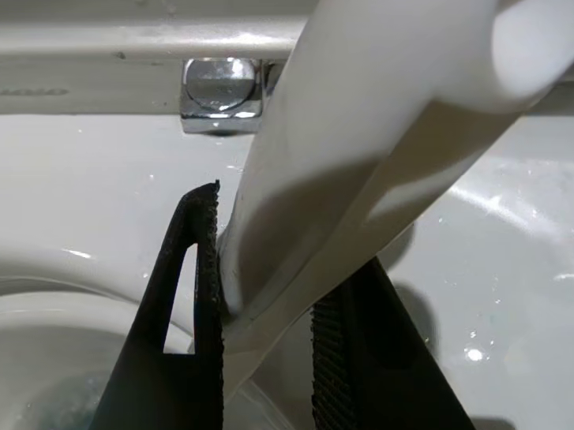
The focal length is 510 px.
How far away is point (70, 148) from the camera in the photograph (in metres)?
0.161

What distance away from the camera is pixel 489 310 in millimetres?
154

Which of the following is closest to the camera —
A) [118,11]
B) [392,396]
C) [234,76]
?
[392,396]

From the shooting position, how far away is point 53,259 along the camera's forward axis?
0.499 ft

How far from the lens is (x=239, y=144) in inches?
6.47

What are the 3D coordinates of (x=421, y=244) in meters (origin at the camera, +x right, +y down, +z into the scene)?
(0.039, 0.009, 0.157)

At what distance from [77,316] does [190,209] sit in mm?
107

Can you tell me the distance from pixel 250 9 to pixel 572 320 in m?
0.124

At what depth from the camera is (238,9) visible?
0.401 ft

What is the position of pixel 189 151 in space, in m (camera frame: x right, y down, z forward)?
(-0.032, -0.020, 0.162)

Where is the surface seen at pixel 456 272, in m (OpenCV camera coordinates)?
(0.049, 0.017, 0.156)

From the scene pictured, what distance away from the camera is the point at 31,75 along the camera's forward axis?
0.152 meters

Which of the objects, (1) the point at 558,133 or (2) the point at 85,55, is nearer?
(2) the point at 85,55

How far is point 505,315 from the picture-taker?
6.06 inches

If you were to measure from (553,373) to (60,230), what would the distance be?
151 millimetres

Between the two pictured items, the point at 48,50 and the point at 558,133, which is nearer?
the point at 48,50

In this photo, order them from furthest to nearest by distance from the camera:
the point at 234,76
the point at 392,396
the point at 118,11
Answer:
the point at 234,76, the point at 118,11, the point at 392,396

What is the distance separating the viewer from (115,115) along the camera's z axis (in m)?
0.164

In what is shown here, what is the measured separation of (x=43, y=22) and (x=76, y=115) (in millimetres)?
44

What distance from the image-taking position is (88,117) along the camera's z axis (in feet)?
0.538

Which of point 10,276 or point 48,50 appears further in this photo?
point 10,276

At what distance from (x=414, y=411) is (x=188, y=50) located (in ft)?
0.325
